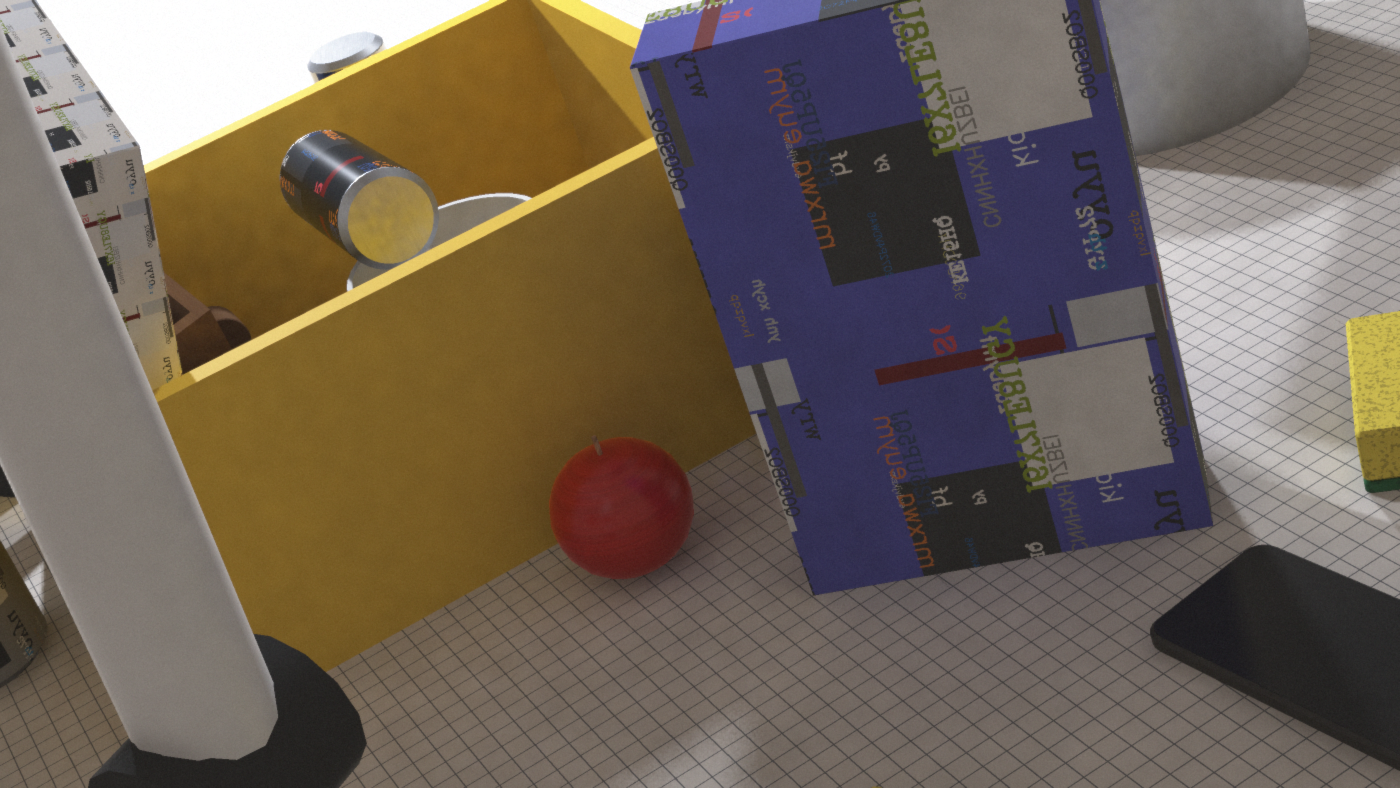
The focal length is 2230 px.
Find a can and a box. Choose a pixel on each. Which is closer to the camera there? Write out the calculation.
Can: at (359, 199), depth ≈ 112.2 cm
Box: at (929, 275), depth ≈ 92.8 cm
Comparison: 92.8 < 112.2
Answer: box
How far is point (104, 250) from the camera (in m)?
0.992
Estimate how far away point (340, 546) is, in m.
1.075
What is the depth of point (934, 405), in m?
0.962
